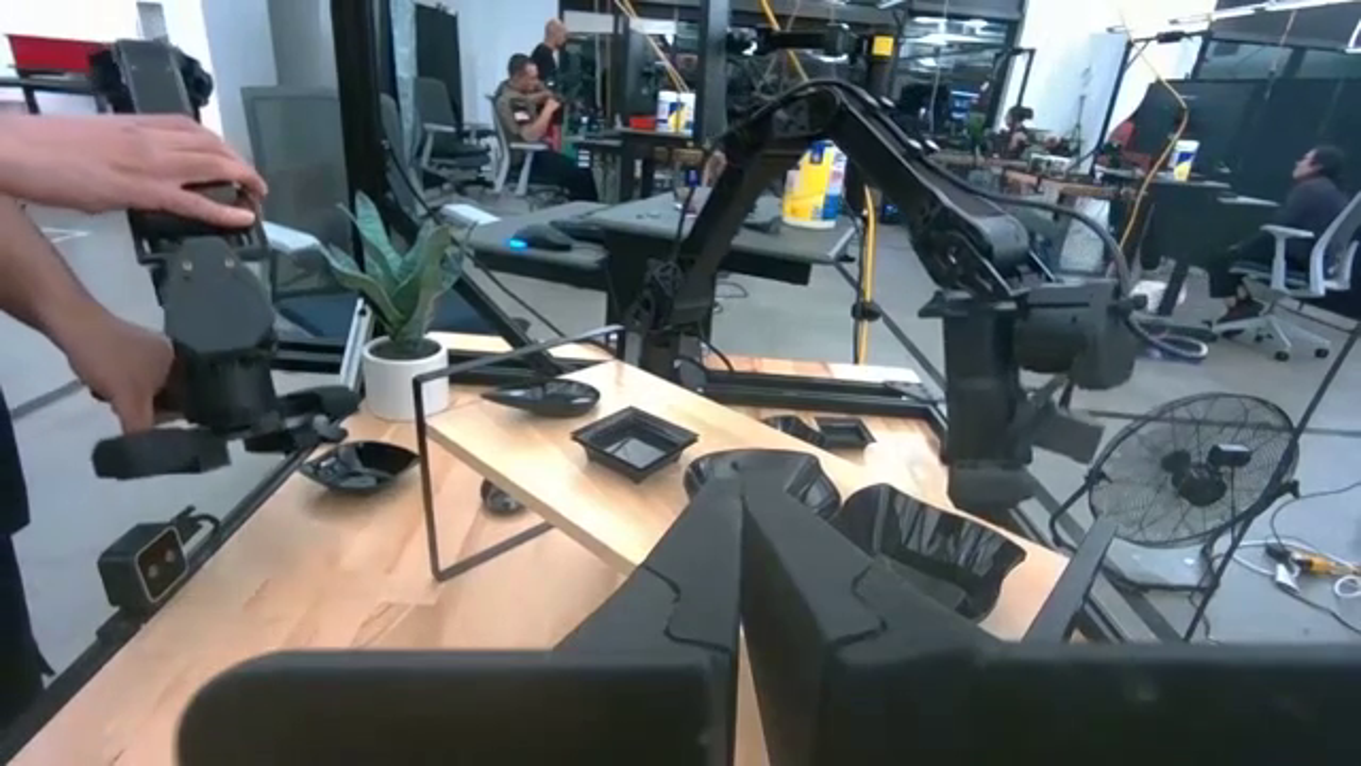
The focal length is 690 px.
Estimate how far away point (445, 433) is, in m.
0.48
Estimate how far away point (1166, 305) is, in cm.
364.6
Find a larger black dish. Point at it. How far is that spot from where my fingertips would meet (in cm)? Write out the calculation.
Where the fingertips would meet: pixel (740, 506), depth ≈ 10.9 cm
Larger black dish: pixel (951, 556), depth ≈ 36.2 cm
Forward = object depth - fingertip depth = 36.2 - 10.9 = 25.3 cm
Right of the fingertips ≈ 13.6 cm
Down from the fingertips ≈ 7.0 cm
Total distance = √(forward² + right² + down²) = √(25.3² + 13.6² + 7.0²) = 29.6 cm
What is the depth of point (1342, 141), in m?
3.52
